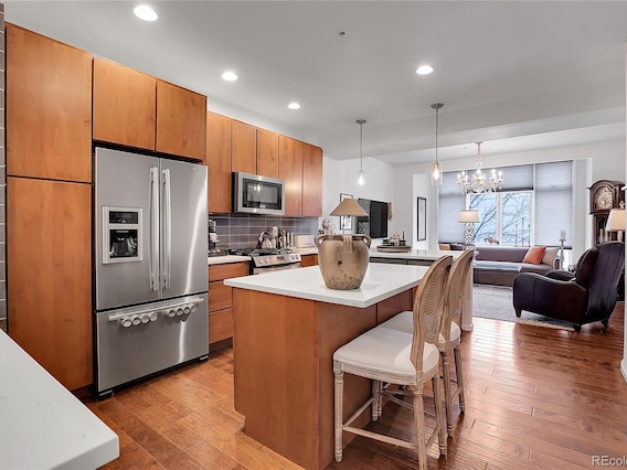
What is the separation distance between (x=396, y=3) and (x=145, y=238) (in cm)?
243

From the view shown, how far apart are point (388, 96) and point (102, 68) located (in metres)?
2.79

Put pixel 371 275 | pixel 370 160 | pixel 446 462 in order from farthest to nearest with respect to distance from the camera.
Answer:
pixel 370 160 → pixel 371 275 → pixel 446 462

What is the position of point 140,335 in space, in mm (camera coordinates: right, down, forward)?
(-1307, 764, 2609)

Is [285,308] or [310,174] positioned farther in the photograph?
[310,174]

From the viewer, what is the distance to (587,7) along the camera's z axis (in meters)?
2.33

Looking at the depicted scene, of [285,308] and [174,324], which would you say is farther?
[174,324]

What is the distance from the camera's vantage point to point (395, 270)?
99.7 inches

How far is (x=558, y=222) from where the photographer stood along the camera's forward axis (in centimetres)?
739

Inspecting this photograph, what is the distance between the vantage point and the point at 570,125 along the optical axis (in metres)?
4.06

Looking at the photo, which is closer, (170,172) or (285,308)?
(285,308)

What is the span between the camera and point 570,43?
9.18 feet

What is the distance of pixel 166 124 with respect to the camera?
9.30 ft

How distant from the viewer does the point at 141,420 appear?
213 cm

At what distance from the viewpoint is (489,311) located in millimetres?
4923

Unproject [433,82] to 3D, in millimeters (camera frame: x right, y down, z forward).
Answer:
(1214, -1551, 3523)

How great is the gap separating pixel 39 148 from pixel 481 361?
3745 mm

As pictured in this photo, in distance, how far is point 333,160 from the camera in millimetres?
6312

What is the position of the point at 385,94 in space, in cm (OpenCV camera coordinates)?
(80, -156, 384)

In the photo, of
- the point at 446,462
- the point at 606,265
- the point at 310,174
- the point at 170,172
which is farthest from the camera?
the point at 310,174

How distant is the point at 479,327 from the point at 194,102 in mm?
3962

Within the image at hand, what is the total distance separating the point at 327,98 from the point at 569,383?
3.51 m

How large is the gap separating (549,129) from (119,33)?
4.67 meters
